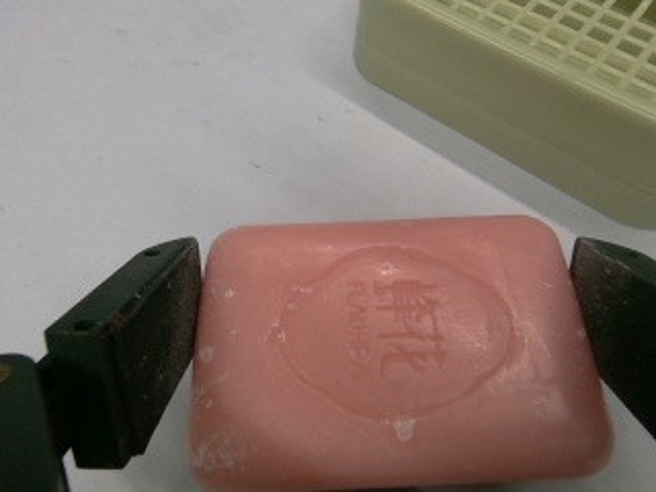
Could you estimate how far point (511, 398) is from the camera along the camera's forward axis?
75 millimetres

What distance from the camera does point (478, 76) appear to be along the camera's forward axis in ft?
0.40

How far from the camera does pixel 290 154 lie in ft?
0.46

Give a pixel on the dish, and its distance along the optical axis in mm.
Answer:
(566, 101), 111 mm

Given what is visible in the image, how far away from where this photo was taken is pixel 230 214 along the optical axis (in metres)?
0.13

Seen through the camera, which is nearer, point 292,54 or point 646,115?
point 646,115

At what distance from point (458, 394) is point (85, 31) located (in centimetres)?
18.5

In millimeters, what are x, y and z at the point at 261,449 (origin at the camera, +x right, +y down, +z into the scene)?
(-11, 34, 75)

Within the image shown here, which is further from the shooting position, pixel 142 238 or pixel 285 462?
pixel 142 238

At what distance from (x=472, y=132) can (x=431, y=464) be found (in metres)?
0.10

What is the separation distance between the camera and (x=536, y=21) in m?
0.14

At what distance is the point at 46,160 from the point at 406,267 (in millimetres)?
122

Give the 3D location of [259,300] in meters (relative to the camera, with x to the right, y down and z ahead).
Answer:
(-0.013, 0.011, 0.088)

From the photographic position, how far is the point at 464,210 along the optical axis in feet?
0.42

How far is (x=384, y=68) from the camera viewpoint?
0.14 meters

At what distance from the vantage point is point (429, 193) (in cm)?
13.2

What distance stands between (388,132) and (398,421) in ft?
0.31

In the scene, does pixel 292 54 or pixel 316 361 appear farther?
pixel 292 54
